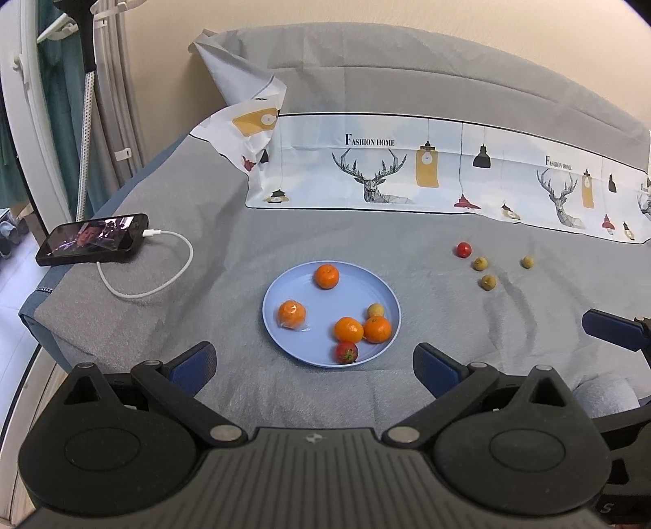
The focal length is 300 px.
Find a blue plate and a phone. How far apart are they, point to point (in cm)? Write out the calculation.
Blue plate: at (285, 292), depth ≈ 46.2 cm
Phone: at (93, 239), depth ≈ 28.9 cm
Difference in the image plane ≈ 22.9 cm
Depth difference = 46.2 − 28.9 = 17.3 cm
Distance = √(difference in the image plane² + depth difference²) = √(22.9² + 17.3²) = 28.7 cm
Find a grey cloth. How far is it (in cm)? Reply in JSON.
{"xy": [227, 244], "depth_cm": 52.3}
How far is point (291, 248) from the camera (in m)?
0.56
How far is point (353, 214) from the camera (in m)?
0.65
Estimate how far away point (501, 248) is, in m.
0.58
